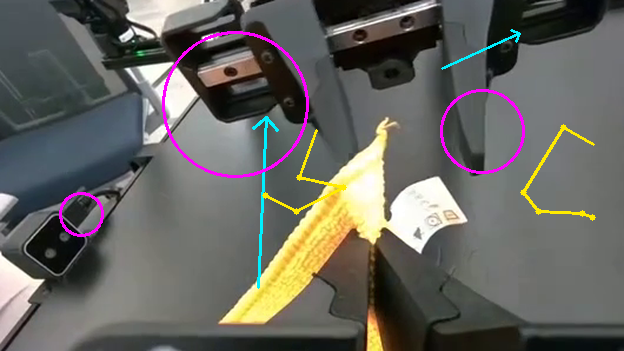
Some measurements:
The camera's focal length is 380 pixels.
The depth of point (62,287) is 0.336 m.
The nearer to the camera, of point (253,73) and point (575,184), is point (253,73).
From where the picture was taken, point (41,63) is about 1.391 m away.
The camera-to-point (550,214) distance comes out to 0.271 m.
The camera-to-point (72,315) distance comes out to 0.312 m.
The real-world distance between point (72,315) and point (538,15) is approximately 0.373 m.
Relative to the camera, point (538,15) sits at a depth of 0.158 m.
